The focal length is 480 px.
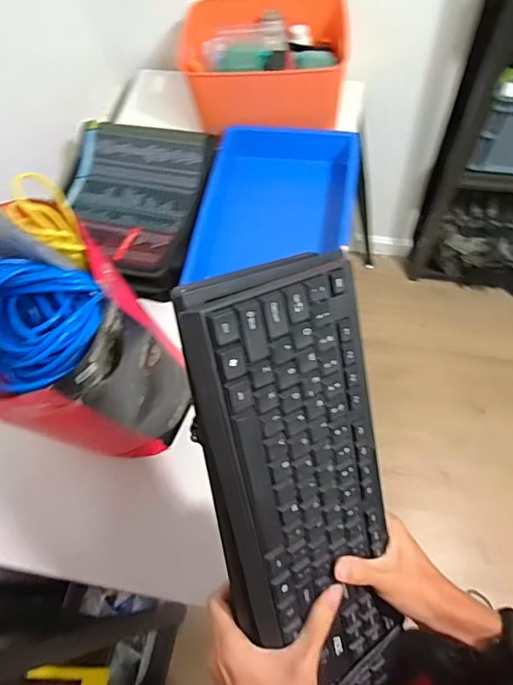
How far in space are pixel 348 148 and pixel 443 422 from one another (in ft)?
3.105

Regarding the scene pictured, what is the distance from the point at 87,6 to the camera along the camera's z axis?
45.94 inches

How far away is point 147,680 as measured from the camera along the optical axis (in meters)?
1.318

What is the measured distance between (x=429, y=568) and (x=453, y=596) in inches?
1.08

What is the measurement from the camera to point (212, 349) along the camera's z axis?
304mm

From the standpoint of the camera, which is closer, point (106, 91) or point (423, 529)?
point (106, 91)

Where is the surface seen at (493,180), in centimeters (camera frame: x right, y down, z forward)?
(63.5, -43.4, 125.5)

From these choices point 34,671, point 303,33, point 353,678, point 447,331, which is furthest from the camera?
point 447,331

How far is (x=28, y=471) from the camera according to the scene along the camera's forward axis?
849 mm

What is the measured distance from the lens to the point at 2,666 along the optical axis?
96.1 centimetres

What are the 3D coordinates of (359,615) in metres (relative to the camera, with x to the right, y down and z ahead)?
(0.090, 0.238, 0.426)

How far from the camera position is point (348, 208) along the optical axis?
37.01 inches

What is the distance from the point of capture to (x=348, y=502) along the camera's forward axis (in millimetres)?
392

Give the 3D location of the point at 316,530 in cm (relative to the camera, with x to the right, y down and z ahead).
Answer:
(4.7, 14.6, 37.9)

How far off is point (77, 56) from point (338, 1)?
26.31 inches

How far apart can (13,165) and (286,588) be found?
49.68 inches

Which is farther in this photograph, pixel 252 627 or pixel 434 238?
pixel 434 238

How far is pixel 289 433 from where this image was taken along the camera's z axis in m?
0.345

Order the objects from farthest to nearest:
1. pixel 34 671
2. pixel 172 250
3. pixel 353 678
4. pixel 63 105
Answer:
pixel 63 105
pixel 172 250
pixel 34 671
pixel 353 678

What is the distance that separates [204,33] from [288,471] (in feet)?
3.521

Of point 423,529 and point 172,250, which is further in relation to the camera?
point 423,529

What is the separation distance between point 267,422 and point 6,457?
0.699 m

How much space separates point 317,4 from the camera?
101.0 cm
